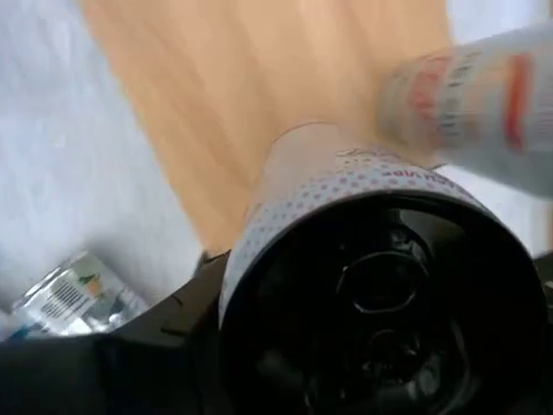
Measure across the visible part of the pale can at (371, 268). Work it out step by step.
Actual size ≈ 5.7 cm
Opposite edges: (227, 268), (533, 268)
Apparent size = 533 - 227 = 306 px
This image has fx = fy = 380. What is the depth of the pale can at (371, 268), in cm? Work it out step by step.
Depth = focal length · actual size / apparent size = 380 · 5.7 / 306 = 7.1 cm
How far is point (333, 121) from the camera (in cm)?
23.1
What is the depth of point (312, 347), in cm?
7.5
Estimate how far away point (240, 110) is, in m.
0.223
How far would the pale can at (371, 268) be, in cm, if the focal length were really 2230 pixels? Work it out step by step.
Depth = focal length · actual size / apparent size = 2230 · 5.7 / 306 = 41.5 cm
